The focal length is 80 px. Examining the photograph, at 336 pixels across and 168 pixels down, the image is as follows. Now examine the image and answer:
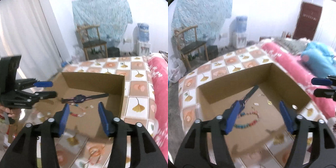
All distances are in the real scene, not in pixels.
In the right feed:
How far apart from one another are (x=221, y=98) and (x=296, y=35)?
2.973 metres

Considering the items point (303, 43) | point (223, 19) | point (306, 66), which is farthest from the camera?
point (223, 19)

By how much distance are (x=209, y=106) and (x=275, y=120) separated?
0.245m

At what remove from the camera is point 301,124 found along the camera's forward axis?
59mm

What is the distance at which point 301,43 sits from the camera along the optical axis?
711 mm

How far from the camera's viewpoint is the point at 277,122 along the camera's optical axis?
25.7 cm

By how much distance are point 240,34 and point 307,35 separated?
211.1 cm

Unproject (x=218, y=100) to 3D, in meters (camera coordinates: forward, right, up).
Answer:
(0.297, -0.135, -0.068)

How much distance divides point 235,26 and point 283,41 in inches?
48.53

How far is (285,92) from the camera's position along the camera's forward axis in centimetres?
30.4

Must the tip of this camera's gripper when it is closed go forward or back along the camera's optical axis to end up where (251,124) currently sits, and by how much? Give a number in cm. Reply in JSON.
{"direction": "forward", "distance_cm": 11.4}

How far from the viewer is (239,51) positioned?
22.38 inches

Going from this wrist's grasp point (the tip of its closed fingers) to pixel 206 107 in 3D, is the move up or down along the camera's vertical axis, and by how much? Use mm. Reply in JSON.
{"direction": "down", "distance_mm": 37}

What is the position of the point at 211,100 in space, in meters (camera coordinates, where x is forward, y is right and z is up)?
(0.273, -0.158, -0.064)

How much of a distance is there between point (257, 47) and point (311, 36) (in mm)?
2396

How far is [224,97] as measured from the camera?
30.1 cm

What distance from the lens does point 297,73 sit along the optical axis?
43.0 cm

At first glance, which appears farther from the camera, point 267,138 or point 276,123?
point 276,123

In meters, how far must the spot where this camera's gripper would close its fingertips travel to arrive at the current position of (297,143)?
0.095

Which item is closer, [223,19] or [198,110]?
[198,110]

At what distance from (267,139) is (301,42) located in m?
1.090

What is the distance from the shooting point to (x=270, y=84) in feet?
1.218

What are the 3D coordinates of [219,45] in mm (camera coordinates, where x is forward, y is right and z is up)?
(1533, -766, 868)

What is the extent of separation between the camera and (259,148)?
0.193 metres

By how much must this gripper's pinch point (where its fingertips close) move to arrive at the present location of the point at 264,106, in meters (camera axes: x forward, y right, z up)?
(0.169, 0.035, -0.055)

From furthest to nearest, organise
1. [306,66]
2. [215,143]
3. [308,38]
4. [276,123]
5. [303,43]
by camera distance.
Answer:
[308,38], [303,43], [306,66], [276,123], [215,143]

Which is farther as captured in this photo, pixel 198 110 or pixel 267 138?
pixel 198 110
